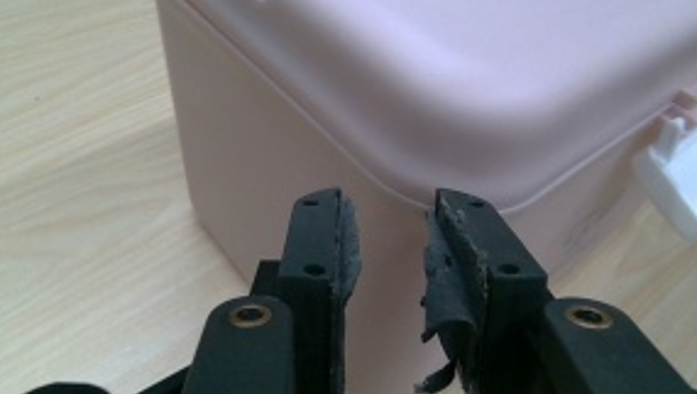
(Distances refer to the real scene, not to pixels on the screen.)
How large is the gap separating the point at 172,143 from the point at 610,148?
233 millimetres

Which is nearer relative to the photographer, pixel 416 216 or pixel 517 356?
pixel 517 356

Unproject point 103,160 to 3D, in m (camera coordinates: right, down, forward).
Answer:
(-0.133, -0.020, 0.287)

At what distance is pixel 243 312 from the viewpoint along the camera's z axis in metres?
0.072

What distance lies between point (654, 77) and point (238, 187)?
0.140m

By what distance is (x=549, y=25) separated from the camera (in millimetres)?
133

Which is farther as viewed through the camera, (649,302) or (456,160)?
(649,302)

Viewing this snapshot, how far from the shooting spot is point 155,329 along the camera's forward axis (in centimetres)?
22.2

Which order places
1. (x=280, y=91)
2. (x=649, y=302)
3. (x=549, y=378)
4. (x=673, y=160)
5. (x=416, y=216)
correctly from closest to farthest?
(x=549, y=378) < (x=416, y=216) < (x=280, y=91) < (x=673, y=160) < (x=649, y=302)

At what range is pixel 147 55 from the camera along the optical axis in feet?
1.177

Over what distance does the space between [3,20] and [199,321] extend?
0.287 metres

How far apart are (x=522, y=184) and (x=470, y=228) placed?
3.9cm

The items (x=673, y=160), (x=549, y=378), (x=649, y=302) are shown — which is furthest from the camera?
(x=649, y=302)

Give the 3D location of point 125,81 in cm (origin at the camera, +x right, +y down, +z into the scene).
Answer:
(-14.1, -7.3, 33.7)

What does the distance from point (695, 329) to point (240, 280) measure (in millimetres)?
218

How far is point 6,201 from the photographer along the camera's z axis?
260mm

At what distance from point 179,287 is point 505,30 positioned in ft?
0.581

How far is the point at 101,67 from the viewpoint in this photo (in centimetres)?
34.5

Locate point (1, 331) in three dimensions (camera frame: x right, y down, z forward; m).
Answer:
(-0.143, 0.055, 0.214)

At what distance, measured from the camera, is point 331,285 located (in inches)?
2.96

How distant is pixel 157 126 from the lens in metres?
0.311

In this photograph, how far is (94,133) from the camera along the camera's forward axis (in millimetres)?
301

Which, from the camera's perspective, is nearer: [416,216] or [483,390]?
[483,390]
